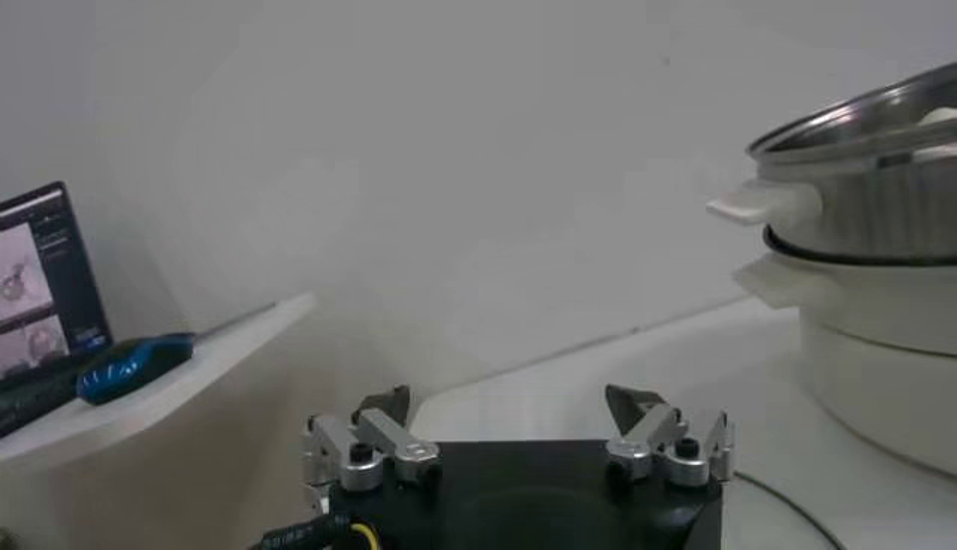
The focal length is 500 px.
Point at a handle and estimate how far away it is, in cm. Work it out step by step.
Location: (772, 204)
Opposite edges: (712, 200), (821, 205)
Size in the image = sqrt((821 - 712)**2 + (205 - 200)**2) = 109 px
Physical size ~ 7.2 cm
Depth = focal length * physical size / size in the image = 500 * 7.2 / 109 = 33.0 cm
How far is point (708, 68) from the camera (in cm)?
59.5
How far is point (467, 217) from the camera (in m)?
0.665
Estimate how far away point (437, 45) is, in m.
0.617
